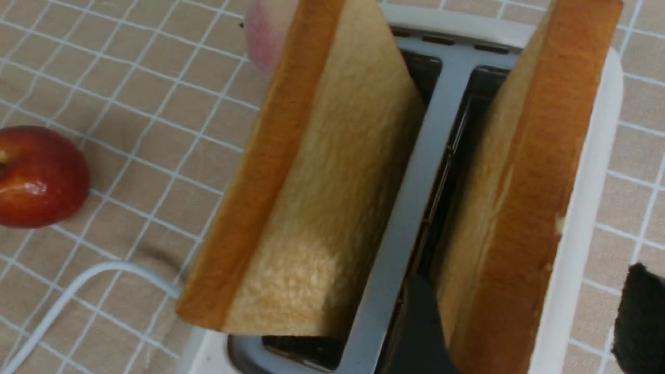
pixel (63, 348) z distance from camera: 373 mm
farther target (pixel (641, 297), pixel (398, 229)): Pixel (398, 229)
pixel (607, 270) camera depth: 316 mm
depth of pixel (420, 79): 213 mm
